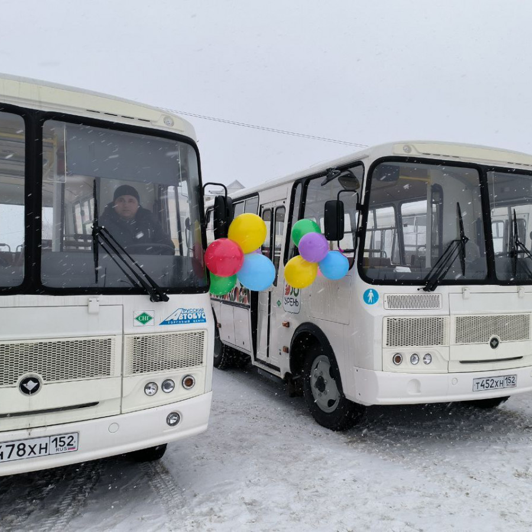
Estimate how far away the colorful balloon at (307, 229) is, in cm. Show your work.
Edge pixels: (291, 239), (318, 224)
Physical span ≈ 31.5 cm
Apparent span = √((318 - 291)² + (239 - 224)²) = 31 px
Focal length ≈ 540 px
Distance = focal length × physical span / apparent span = 540 × 31.5 / 31 = 548.7 cm
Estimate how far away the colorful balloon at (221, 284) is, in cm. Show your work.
Edge pixels: (209, 283), (236, 283)
Physical span ≈ 22.1 cm
Apparent span = 236 - 209 = 27 px
Distance = focal length × physical span / apparent span = 540 × 22.1 / 27 = 442.0 cm
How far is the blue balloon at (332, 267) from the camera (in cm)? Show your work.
Edge pixels: (318, 265), (349, 265)
Physical span ≈ 28.8 cm
Apparent span = 349 - 318 = 31 px
Distance = focal length × physical span / apparent span = 540 × 28.8 / 31 = 501.7 cm
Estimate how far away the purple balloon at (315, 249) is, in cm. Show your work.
Edge pixels: (297, 247), (329, 247)
Physical span ≈ 29.5 cm
Apparent span = 329 - 297 = 32 px
Distance = focal length × physical span / apparent span = 540 × 29.5 / 32 = 497.8 cm
